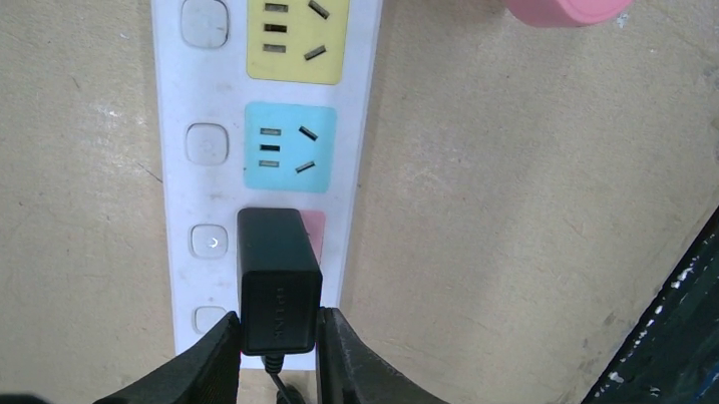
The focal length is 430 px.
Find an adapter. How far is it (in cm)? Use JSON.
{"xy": [279, 285], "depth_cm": 13.6}
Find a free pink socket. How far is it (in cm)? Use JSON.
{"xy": [312, 216], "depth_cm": 17.9}
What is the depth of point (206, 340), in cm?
11.6
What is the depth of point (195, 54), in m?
0.15
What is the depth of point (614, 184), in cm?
21.1
